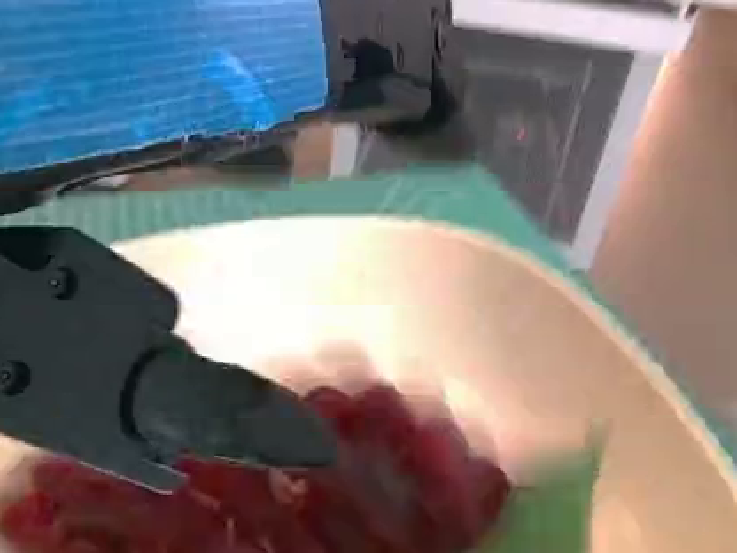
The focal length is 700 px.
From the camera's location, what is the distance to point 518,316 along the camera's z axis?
0.280 meters

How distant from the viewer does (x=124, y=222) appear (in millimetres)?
396

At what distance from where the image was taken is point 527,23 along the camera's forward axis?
1.009m

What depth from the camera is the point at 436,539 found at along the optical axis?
0.612 feet

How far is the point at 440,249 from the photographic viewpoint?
0.295m

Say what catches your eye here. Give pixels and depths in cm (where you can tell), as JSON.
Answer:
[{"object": "blurred grapes", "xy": [303, 504]}, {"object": "plate", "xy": [514, 268], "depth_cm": 28.3}]

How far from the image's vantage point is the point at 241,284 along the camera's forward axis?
0.293 meters

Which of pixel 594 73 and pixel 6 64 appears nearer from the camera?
pixel 6 64

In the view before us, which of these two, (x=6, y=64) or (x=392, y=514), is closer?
(x=6, y=64)

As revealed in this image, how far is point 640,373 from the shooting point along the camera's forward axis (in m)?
0.246

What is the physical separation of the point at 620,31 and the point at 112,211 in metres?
0.853

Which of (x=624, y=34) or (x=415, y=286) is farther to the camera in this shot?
(x=624, y=34)

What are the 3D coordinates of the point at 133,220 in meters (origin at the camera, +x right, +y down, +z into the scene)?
(-0.137, -0.033, 0.398)

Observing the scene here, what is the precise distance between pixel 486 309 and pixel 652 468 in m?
0.086

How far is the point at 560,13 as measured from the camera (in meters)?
0.995

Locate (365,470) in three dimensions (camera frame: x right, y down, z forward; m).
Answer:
(-0.001, 0.051, 0.185)

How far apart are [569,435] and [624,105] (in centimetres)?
119.5

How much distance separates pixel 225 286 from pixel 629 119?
3.981 ft
